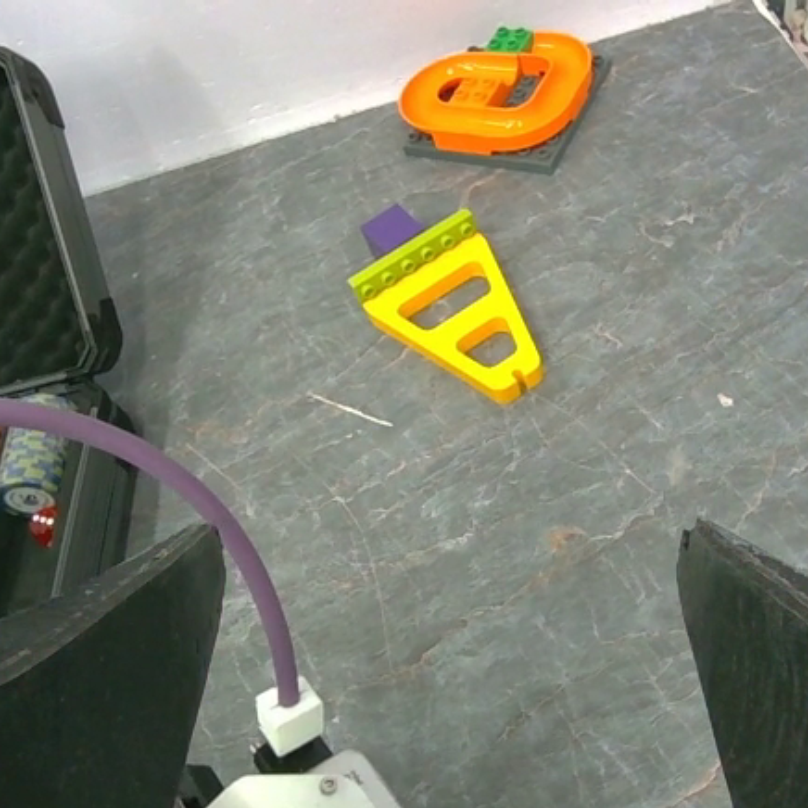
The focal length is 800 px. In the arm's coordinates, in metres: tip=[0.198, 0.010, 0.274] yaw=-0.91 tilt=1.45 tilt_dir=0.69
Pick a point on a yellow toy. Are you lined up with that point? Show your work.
Yellow toy: at (447, 258)
Where the gripper would land, going straight down: (593, 784)
Gap right in the picture ≈ -0.068 m
Gap up in the picture ≈ 0.333 m
Picture right, in the arm's axes = (cos(yaw), sin(yaw)) = (cos(-0.91), sin(-0.91)) = (0.614, -0.790)
Picture up, in the arm's axes = (-sin(yaw), cos(yaw)) = (0.790, 0.614)
Move = gap right × picture right + gap up × picture up = -0.068 × (0.614, -0.790) + 0.333 × (0.790, 0.614) = (0.221, 0.258) m
Target = tip + move = (0.198, 0.010) + (0.221, 0.258) = (0.419, 0.268) m
Length of the move = √(0.221² + 0.258²) = 0.340 m
Lined up (within 0.02 m)? 0.340 ≥ 0.02, so no
